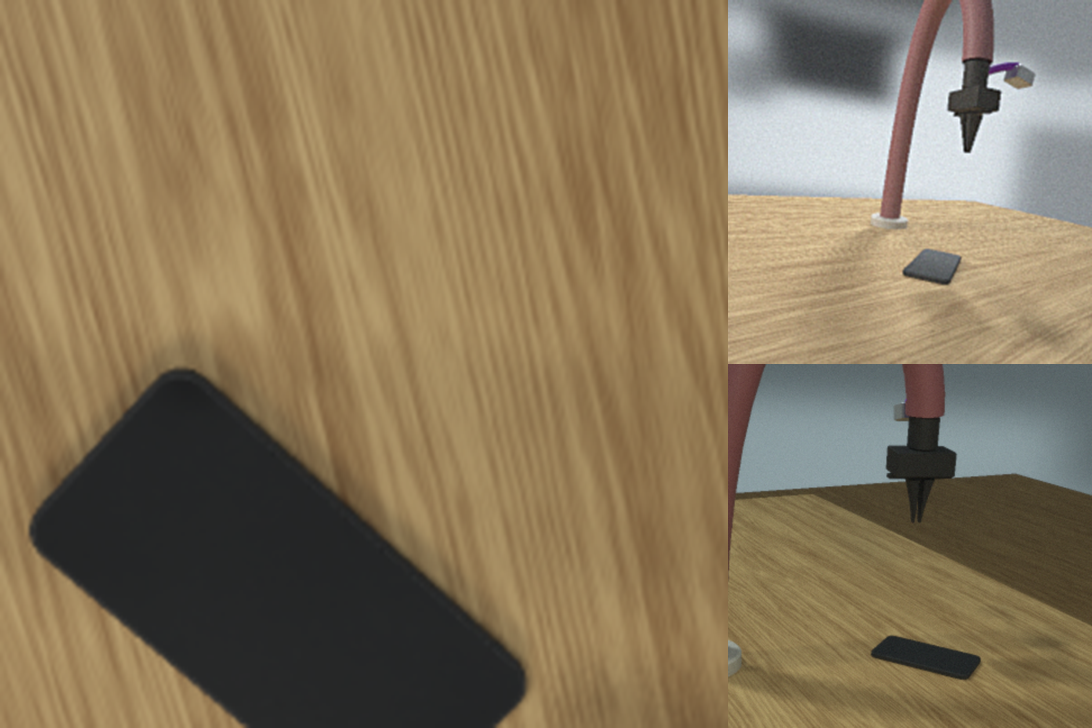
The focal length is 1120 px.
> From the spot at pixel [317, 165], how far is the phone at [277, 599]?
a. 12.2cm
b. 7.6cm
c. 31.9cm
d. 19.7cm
a
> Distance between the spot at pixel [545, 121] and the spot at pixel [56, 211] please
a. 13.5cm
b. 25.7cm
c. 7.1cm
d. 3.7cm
a
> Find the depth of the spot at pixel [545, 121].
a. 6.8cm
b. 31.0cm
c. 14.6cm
b
